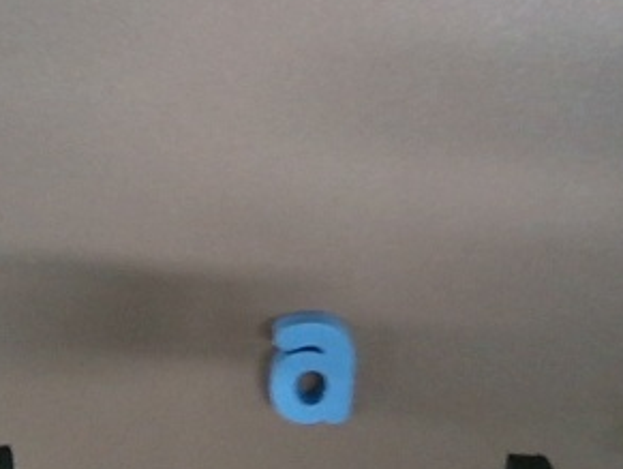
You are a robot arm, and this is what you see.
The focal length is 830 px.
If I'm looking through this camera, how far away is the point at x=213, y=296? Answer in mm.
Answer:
243 mm
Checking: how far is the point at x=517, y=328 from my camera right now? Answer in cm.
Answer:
25.4 cm
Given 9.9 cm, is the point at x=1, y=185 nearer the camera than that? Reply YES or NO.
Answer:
NO
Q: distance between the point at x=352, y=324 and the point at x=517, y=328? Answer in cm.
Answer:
5.1 cm
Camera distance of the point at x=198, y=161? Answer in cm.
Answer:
22.9 cm
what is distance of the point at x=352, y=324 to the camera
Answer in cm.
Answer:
24.9 cm
